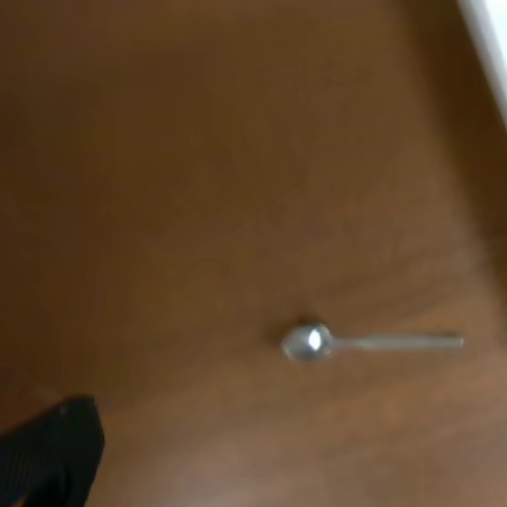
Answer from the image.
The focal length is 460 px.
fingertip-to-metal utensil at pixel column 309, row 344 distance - 25.8 centimetres
